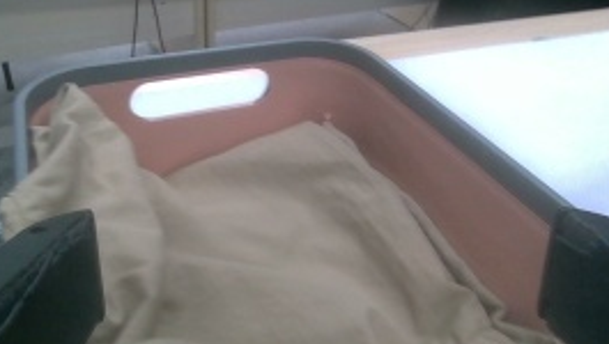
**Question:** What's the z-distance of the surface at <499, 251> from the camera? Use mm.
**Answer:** Estimated at 229 mm.

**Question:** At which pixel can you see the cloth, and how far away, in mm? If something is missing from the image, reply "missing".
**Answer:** <290, 278>, 236 mm

